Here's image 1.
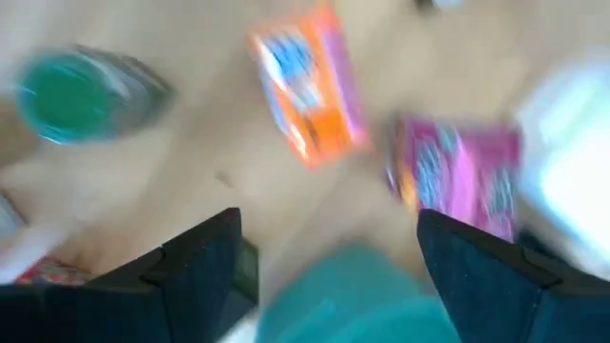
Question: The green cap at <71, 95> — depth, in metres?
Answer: Approximately 0.150 m.

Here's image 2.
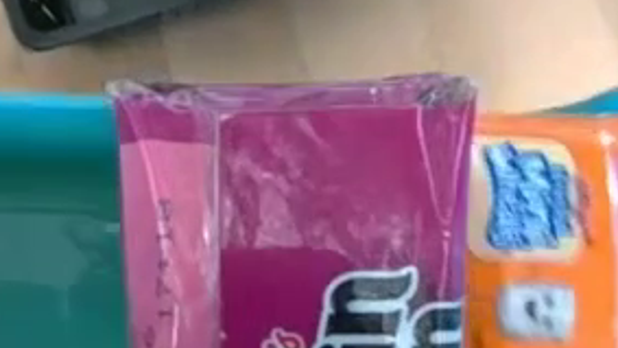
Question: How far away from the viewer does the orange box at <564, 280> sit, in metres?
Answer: 0.130 m, roughly.

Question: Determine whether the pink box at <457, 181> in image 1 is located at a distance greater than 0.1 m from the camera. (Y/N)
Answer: Y.

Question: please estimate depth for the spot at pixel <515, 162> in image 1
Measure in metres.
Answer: Maybe 0.172 m.

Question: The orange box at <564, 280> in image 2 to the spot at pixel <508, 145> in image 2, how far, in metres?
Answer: Somewhere around 0.026 m.

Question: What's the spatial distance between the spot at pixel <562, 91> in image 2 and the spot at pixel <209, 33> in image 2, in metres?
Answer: About 0.132 m, straight-line.

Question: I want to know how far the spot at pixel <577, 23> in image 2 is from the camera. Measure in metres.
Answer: It's about 0.286 m away.

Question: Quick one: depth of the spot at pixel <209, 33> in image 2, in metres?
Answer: Roughly 0.251 m from the viewpoint.

